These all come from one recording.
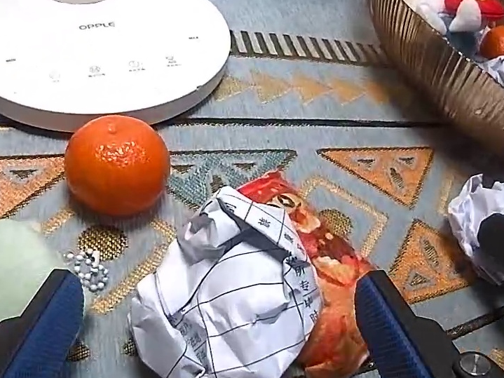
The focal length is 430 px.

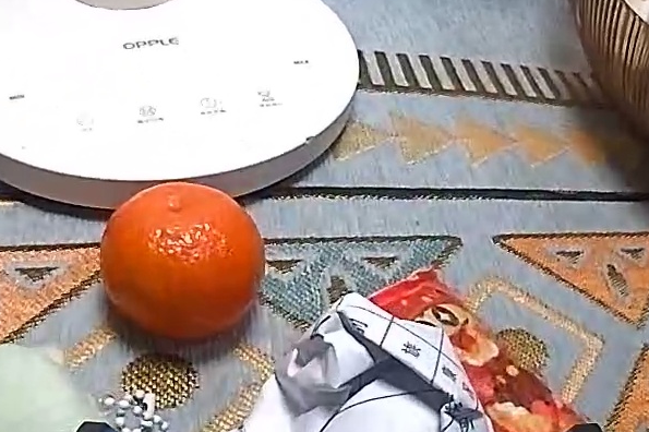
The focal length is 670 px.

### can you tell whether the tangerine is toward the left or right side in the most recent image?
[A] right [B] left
[B]

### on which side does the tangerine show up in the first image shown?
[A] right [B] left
[B]

